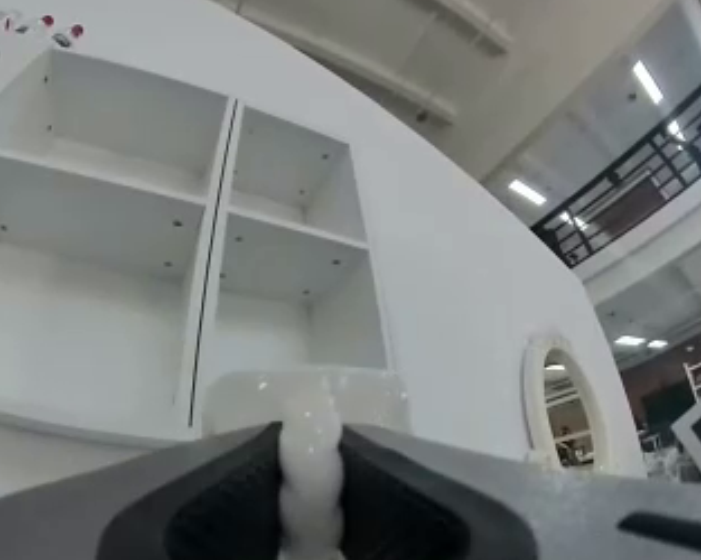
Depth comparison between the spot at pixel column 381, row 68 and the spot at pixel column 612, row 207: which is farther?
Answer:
spot at pixel column 381, row 68
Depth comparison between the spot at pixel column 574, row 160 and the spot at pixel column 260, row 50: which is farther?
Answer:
spot at pixel column 574, row 160
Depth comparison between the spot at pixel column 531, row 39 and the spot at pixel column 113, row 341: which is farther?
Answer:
spot at pixel column 531, row 39
